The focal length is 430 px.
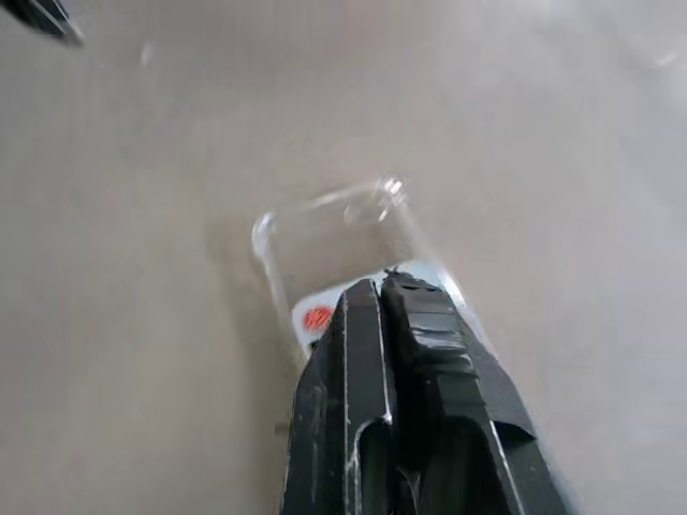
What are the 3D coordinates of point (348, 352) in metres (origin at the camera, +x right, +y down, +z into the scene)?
(0.002, 0.015, 0.066)

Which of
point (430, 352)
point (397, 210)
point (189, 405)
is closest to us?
point (430, 352)

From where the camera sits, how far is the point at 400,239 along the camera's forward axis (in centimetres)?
15.9

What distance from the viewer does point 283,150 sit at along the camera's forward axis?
0.173m

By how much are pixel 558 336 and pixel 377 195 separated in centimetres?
8.3

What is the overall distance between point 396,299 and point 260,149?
117mm

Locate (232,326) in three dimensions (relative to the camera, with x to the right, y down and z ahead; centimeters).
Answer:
(-3.5, 2.3, 14.1)

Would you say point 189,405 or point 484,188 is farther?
point 484,188

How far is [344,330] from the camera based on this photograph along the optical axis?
71 mm

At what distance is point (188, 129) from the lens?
0.584 feet

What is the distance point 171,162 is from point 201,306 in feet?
0.211

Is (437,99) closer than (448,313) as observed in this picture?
No

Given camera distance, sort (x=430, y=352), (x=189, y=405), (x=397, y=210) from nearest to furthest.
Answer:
(x=430, y=352) → (x=189, y=405) → (x=397, y=210)

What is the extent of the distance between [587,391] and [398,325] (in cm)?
10.1

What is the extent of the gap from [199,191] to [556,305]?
0.456 ft

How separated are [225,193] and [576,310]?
0.446ft

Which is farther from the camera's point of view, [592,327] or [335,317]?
[592,327]

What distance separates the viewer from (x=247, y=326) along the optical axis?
14.1 cm

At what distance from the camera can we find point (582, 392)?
136 mm

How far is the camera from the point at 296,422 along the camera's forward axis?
0.059 meters

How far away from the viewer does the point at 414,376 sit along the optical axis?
0.205ft

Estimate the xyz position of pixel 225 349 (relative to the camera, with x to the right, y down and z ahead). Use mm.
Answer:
(-37, 30, 138)

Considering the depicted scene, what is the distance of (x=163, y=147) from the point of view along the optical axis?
173 mm
